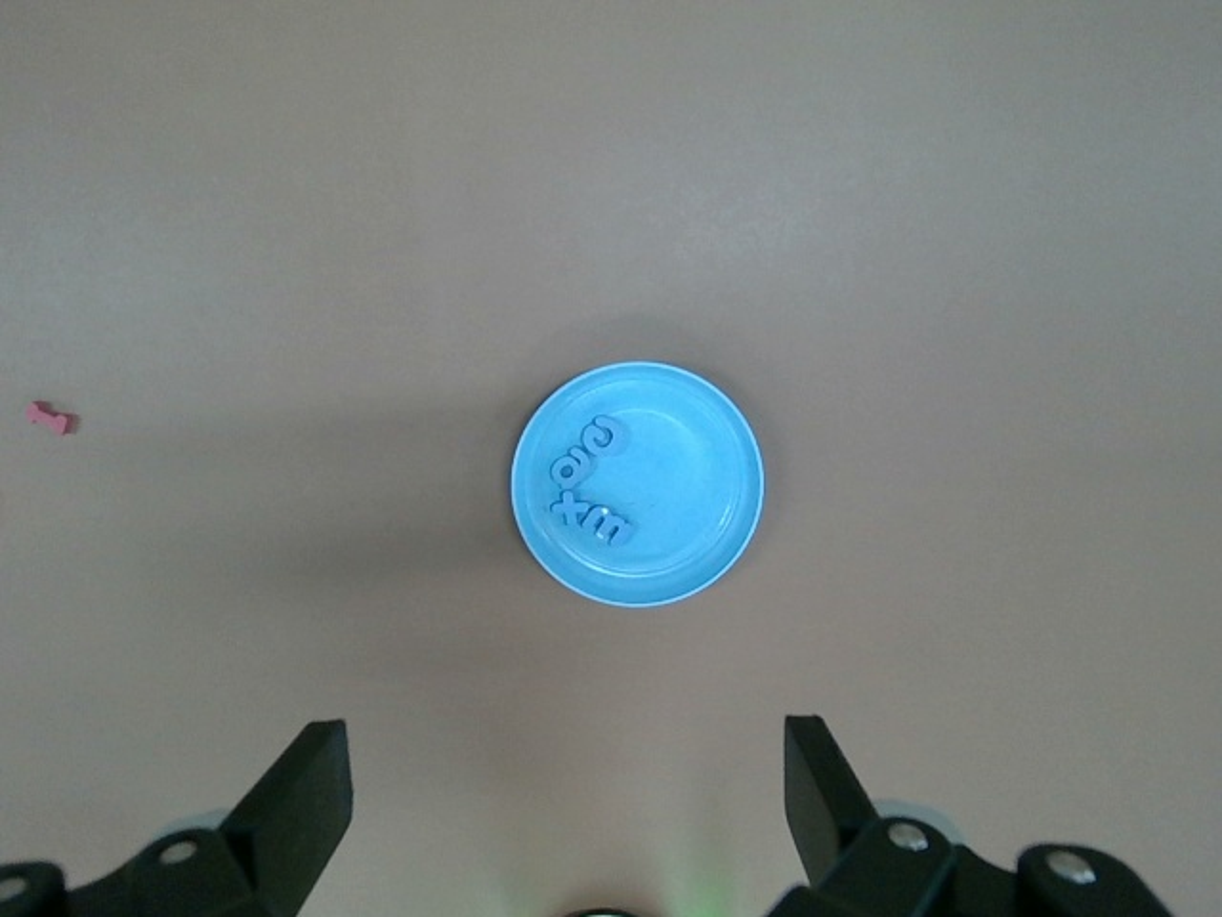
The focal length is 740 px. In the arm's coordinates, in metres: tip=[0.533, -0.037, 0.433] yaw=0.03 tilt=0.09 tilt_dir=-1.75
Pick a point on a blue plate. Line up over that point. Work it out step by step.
Blue plate: at (638, 467)
Where the gripper would land: (606, 426)
Error right in the image ≈ 0.025 m
Error up in the image ≈ -0.034 m
Image right, in the arm's axes = (cos(yaw), sin(yaw)) = (cos(0.03), sin(0.03)) = (1.000, 0.030)
Image up, in the arm's axes = (-sin(yaw), cos(yaw)) = (-0.030, 1.000)
Move = error right × image right + error up × image up = 0.025 × (1.000, 0.030) + (-0.034) × (-0.030, 1.000) = (0.026, -0.033) m
New position = tip + move = (0.533, -0.037) + (0.026, -0.033) = (0.559, -0.070) m
Length of the move = √(0.026² + (-0.033)²) = 0.042 m
Lined up before the move (within 0.02 m)? 0.042 ≥ 0.02, so no
